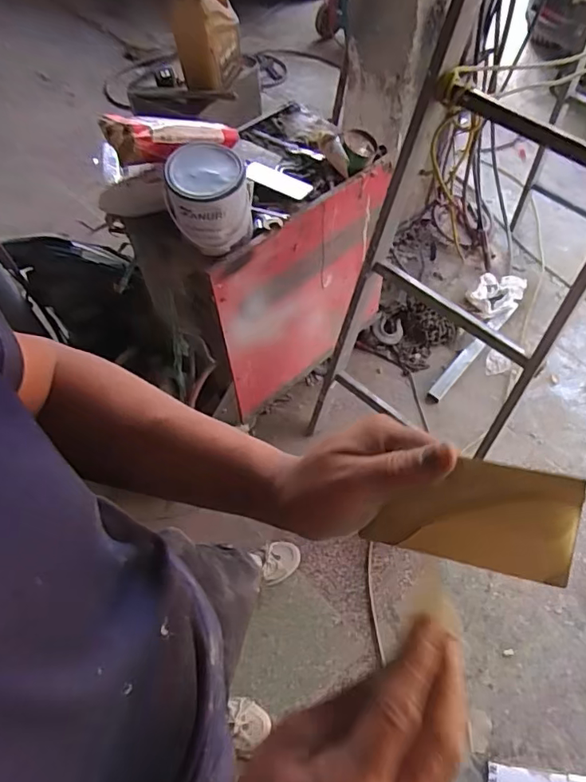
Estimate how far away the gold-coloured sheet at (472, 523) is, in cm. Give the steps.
Opposite edges: (358, 533), (568, 582)
Real span ≈ 13.3 cm
Span in the image = √((568 − 358)² + (582 − 533)²) = 216 px
Focal length ≈ 530 px
Distance = focal length × real span ÷ span in the image = 530 × 13.3 ÷ 216 = 32.6 cm
